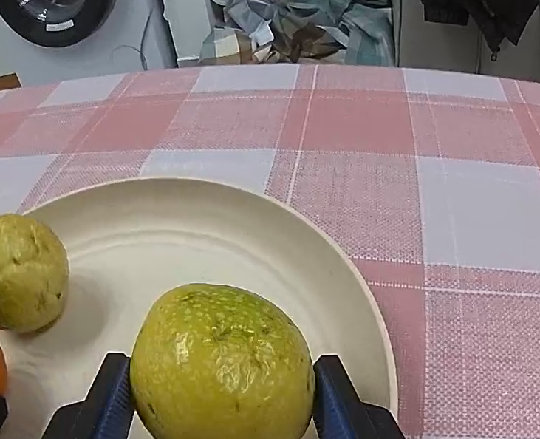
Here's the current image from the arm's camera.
1. Please give distance of the large yellow-green citrus fruit @ [224, 375] from the point at [257, 409].
0.011 m.
2. State how much farther from the camera the point at [414, 124] is than the cream plate @ [202, 227].
0.058 m.
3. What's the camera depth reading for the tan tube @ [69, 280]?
I don't see a tan tube.
4. Tell me if the point at [284, 391] is nearer to the camera than 0.15 m.
Yes.
